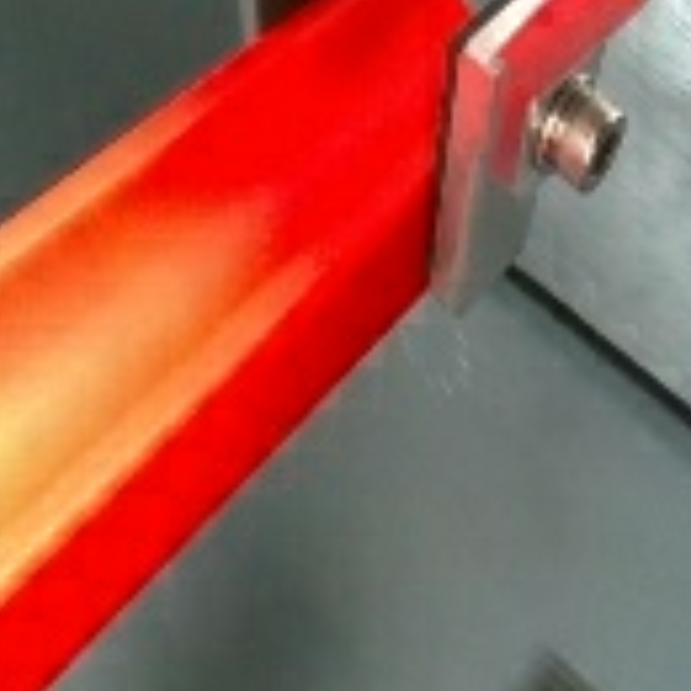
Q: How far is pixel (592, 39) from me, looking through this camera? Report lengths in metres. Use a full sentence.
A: From where the picture was taken, pixel (592, 39) is about 0.111 metres away.
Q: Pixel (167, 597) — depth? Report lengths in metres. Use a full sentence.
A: In camera coordinates, pixel (167, 597) has a depth of 0.297 metres.
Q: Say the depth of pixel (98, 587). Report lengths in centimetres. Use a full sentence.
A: The range from the camera to pixel (98, 587) is 10.5 centimetres.
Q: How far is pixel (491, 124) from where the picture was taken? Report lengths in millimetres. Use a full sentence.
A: From where the picture was taken, pixel (491, 124) is about 107 millimetres away.
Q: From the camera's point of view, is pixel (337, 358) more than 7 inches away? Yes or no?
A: no
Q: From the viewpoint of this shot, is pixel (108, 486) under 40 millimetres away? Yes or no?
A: no
